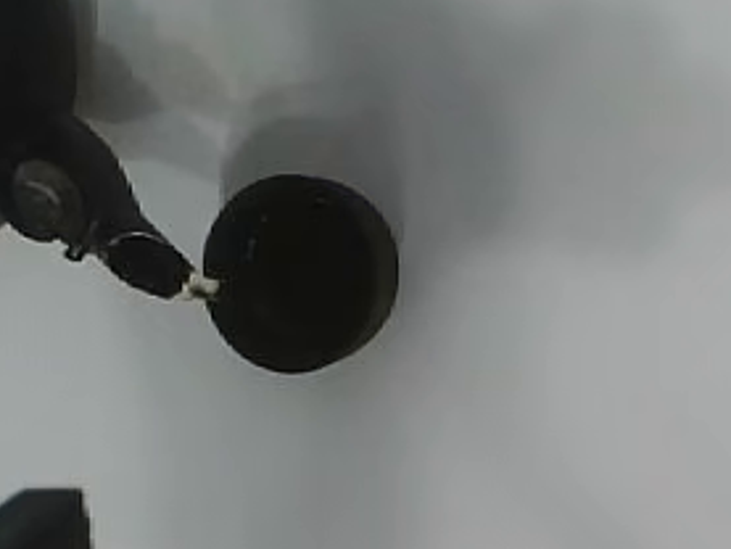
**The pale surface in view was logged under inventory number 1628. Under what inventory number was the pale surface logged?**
The pale surface was logged under inventory number 1628.

**Tell me how far into the scene the spot at pixel <304, 273> sits, measured from the camera. Round it. Answer in a sentence.**
The spot at pixel <304, 273> sits about 32 centimeters away.

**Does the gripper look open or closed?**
The gripper looks open.

**Estimate the camera's range to the spot at <14, 394>. Round it. Answer in a sentence.**
I'd estimate 39 centimeters.

**Okay, the spot at <719, 368> versus the spot at <69, 418>: which one's closer to the camera? Answer in a sentence.**
The spot at <719, 368> is closest.

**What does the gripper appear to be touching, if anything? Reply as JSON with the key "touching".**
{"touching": "dark round object"}

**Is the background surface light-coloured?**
Yes, it's pale grey.

